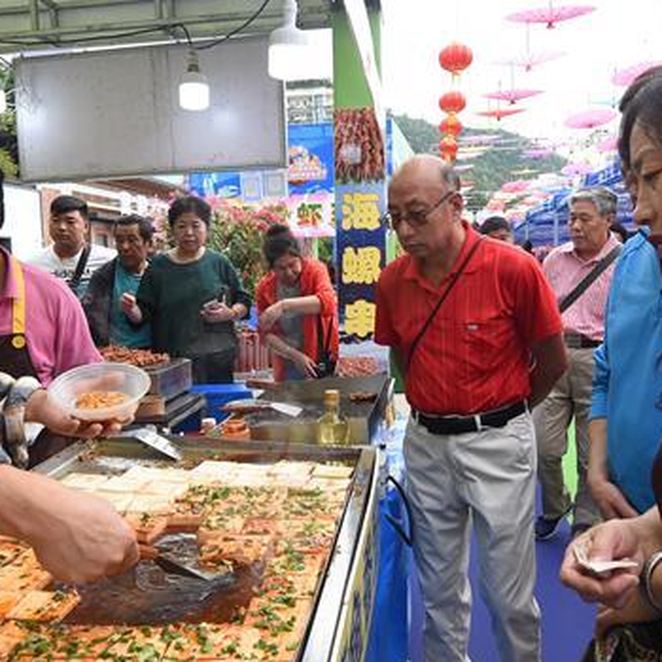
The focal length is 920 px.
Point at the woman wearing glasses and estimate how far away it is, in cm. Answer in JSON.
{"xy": [193, 297], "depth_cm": 345.0}
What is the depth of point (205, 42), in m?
4.330
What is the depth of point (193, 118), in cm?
440.0
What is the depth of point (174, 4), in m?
4.188
